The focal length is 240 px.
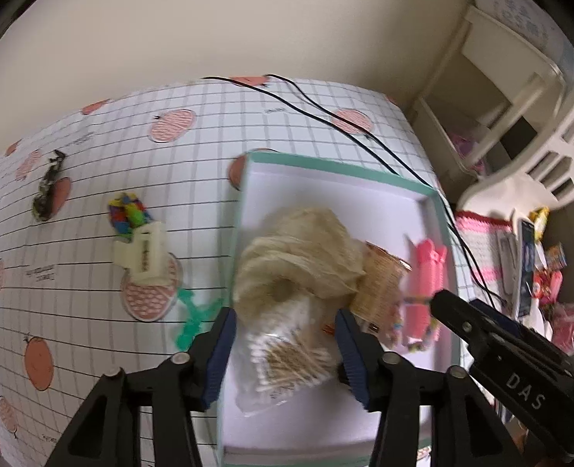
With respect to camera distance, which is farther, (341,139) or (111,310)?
(341,139)

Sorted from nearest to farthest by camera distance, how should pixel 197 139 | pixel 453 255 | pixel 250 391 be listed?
pixel 250 391 < pixel 453 255 < pixel 197 139

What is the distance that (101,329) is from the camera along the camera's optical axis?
6.48 inches

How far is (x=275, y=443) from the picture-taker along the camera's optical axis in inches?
5.84

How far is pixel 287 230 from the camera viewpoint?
0.647 feet

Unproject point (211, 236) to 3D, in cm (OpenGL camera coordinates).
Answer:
(-7.3, -0.2, -22.1)

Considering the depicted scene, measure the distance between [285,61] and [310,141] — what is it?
209 millimetres

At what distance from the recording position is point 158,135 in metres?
0.266

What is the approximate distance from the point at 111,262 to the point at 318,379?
223 millimetres

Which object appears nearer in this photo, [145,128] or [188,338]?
[188,338]

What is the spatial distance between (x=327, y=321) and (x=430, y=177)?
0.270 meters

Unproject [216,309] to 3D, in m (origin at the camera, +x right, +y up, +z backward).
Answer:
(-0.061, -0.065, -0.192)

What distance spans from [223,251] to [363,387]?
0.578ft

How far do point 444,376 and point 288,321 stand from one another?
10.6 centimetres

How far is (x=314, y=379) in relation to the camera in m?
0.157

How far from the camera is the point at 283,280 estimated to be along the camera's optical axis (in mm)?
195

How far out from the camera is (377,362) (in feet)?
0.241

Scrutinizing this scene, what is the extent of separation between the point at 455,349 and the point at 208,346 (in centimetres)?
24.4

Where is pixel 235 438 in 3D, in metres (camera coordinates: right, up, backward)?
(-0.044, -0.175, -0.146)

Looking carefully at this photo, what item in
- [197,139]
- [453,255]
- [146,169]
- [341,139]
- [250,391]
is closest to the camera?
[250,391]

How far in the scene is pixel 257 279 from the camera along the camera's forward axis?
7.12 inches

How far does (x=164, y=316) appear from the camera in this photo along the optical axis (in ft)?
0.601

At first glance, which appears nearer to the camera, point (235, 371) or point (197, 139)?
point (235, 371)
